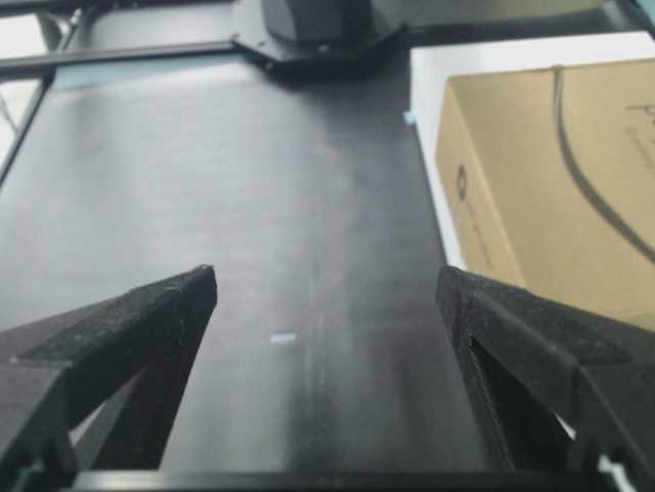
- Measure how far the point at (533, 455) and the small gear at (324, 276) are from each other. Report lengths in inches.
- There isn't a small gear in this view.
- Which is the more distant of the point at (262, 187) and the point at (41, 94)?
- The point at (41, 94).
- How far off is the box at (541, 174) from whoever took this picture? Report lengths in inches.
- 14.9 inches.
